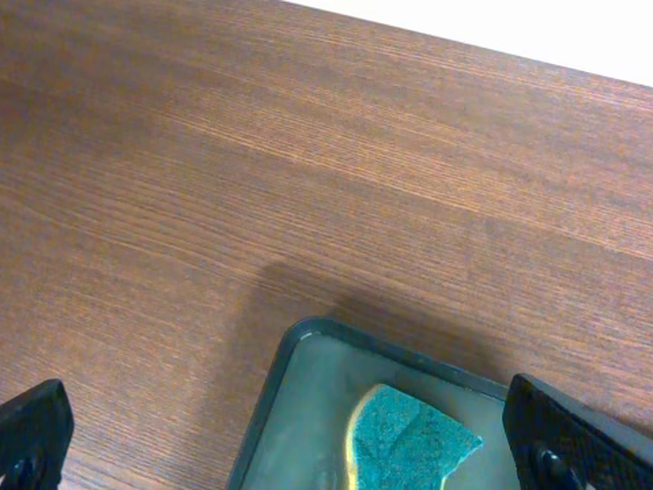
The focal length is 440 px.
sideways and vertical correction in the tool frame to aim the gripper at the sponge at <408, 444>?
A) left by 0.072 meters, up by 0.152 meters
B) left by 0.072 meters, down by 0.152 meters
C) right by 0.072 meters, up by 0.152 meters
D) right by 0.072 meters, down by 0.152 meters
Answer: D) right by 0.072 meters, down by 0.152 meters
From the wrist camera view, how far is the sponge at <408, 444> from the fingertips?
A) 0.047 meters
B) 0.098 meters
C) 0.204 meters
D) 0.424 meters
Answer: C) 0.204 meters
